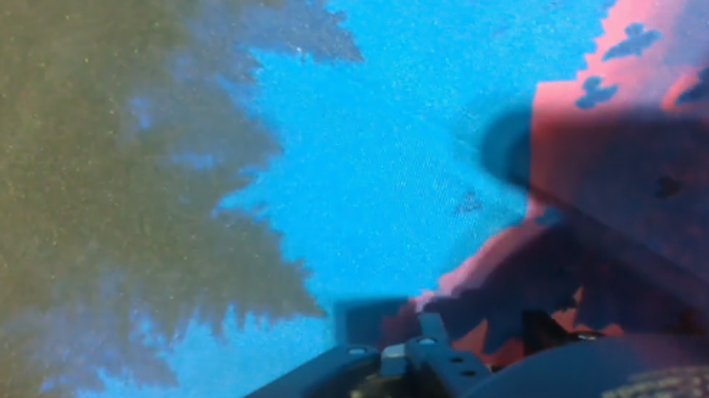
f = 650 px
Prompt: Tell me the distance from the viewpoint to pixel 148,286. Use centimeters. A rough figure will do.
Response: 23

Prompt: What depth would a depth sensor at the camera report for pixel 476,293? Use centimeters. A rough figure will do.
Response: 22

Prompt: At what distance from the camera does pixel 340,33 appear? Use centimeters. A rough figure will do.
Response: 21

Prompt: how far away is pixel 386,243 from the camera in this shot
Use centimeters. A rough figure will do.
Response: 22

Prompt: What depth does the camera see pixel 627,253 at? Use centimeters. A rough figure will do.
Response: 22

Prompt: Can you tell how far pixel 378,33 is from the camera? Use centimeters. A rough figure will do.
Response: 21

